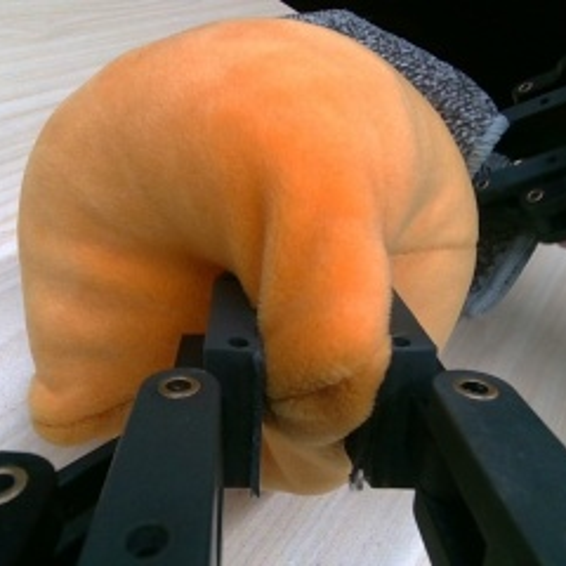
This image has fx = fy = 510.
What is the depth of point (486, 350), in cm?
23.8
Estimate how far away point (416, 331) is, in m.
0.082
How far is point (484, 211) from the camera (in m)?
0.185
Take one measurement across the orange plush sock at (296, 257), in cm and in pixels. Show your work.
True span ~ 9.9 cm
Endpoints: (21, 199), (466, 294)
Apparent span = sqrt((466 - 21)**2 + (294 - 199)**2) = 455 px
